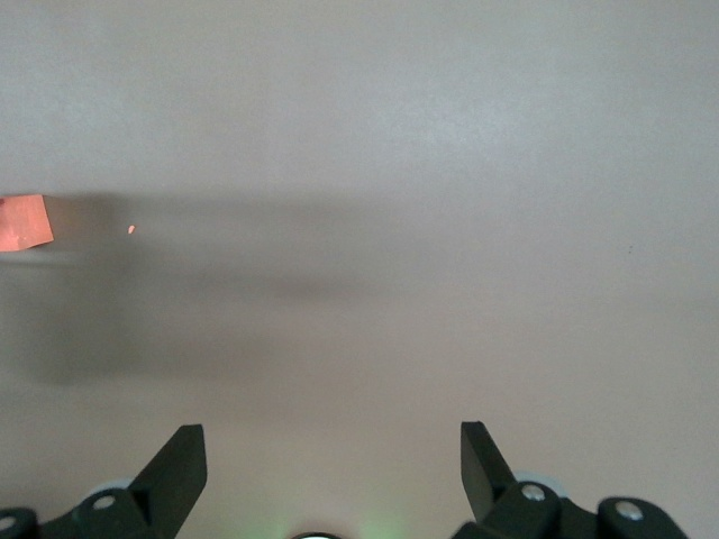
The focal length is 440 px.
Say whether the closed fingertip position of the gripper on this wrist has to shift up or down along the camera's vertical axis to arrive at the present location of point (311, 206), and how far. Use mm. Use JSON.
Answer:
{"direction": "up", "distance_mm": 144}

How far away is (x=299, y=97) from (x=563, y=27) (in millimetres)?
317

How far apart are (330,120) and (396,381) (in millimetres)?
362

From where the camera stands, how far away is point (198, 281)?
0.593m

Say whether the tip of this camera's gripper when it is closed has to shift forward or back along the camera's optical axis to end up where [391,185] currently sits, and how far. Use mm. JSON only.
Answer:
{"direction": "forward", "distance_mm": 386}

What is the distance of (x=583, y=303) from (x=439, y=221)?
0.736 ft

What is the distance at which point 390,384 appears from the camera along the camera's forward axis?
619 millimetres

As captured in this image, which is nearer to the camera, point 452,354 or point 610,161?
point 610,161

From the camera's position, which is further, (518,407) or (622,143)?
(518,407)

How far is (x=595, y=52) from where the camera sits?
50.1 centimetres

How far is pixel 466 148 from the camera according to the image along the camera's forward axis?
534mm

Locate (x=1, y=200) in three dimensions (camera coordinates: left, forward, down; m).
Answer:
(0.441, 0.527, -0.087)

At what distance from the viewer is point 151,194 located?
22.30 inches

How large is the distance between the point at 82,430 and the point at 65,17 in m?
0.573

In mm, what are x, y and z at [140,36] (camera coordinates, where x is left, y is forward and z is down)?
(266, 518, -283)

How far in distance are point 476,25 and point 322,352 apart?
454mm

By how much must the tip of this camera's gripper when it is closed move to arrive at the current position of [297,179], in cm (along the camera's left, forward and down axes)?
(7.2, 38.9, -17.7)

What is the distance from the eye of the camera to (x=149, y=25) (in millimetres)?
514

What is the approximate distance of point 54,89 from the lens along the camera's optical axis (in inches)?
21.15

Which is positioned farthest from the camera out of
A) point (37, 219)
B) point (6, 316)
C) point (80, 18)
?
point (6, 316)

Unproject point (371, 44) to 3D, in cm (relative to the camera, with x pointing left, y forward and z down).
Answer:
(-1.1, 50.9, -26.7)

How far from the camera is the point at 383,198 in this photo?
0.555m

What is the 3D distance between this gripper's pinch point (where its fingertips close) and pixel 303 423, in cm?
51.0

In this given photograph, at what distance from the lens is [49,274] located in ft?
1.968

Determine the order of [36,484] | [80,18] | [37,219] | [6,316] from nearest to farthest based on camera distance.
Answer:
[80,18]
[37,219]
[6,316]
[36,484]

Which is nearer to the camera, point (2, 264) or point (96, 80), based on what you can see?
point (96, 80)

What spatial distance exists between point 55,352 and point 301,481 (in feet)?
1.351
